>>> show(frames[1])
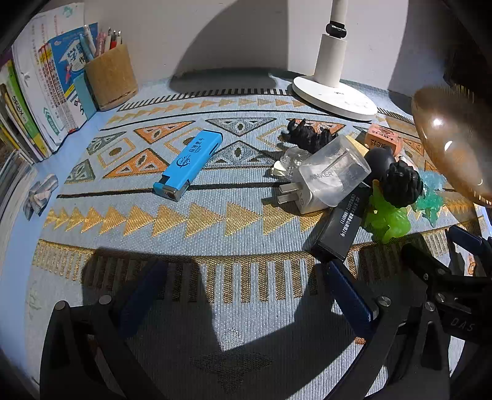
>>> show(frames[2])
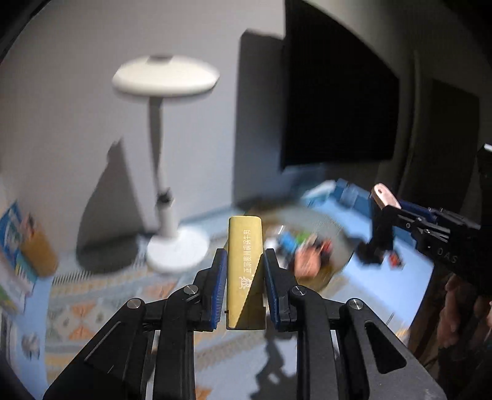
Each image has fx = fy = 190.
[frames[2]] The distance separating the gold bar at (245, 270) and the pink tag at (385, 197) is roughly 6.8 inches.
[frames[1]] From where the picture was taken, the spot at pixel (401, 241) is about 4.6 inches away.
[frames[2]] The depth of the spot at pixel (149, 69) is 7.7 inches.
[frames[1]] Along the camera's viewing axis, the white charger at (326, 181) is 4.6 inches out.
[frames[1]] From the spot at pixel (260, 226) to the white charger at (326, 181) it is 2.1 inches.
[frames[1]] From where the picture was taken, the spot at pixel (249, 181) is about 6.0 inches away.
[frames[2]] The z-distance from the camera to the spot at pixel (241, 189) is 22.8 inches.
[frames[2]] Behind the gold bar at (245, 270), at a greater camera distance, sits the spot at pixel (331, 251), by 11.5 inches.
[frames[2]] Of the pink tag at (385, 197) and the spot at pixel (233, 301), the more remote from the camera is the pink tag at (385, 197).
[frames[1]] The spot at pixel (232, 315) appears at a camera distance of 3.7 inches.
